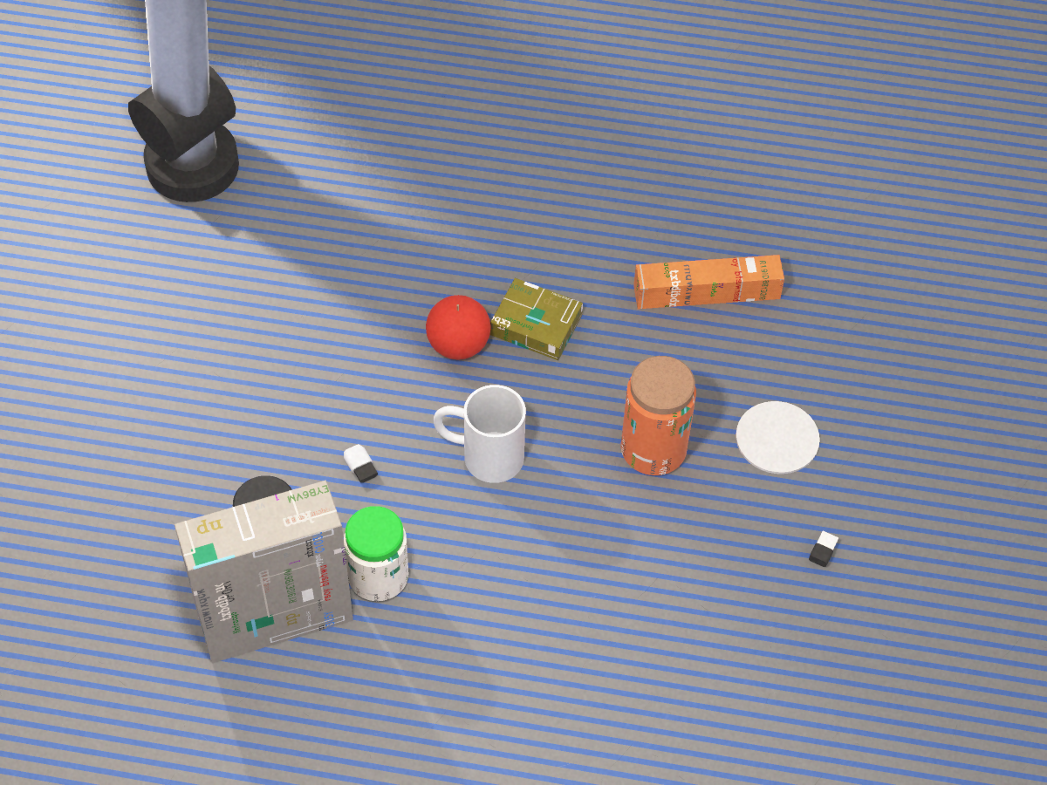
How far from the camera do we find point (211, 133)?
8.115ft

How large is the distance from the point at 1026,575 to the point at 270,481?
0.845 metres

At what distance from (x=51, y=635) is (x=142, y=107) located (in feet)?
2.115

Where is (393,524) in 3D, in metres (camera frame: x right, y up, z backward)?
(-0.138, -0.141, -2.150)

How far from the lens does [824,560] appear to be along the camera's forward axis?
224.1cm

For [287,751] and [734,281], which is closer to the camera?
[287,751]

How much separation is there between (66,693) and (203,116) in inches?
28.14

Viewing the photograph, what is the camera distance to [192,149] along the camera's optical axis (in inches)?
96.99

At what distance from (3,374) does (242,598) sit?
0.493 m

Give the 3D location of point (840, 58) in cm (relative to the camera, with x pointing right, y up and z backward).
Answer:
(41.9, 44.1, -266.3)

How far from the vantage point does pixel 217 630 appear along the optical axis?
83.27 inches

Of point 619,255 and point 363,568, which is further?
point 619,255

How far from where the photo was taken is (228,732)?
2.131 meters

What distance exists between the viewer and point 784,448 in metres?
2.329

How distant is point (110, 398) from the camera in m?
2.355

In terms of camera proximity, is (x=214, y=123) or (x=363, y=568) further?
(x=214, y=123)

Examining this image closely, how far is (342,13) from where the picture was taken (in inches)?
105.96

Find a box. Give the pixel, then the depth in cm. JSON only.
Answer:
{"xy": [708, 282], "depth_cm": 240.7}
